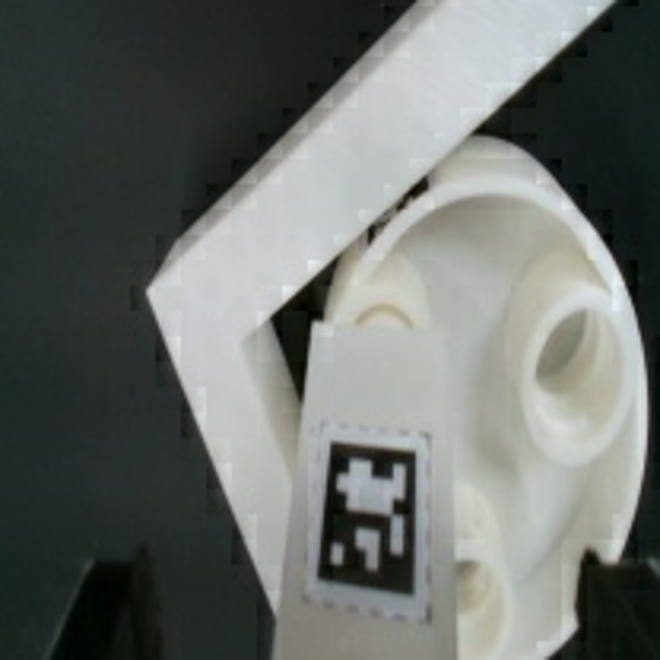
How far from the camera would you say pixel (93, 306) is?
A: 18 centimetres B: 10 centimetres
A: 18 centimetres
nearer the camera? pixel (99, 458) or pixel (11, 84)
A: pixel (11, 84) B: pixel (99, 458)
A: pixel (11, 84)
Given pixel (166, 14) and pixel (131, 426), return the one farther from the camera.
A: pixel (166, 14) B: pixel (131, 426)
B: pixel (131, 426)
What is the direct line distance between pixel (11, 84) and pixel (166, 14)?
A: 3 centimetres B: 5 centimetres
B: 5 centimetres
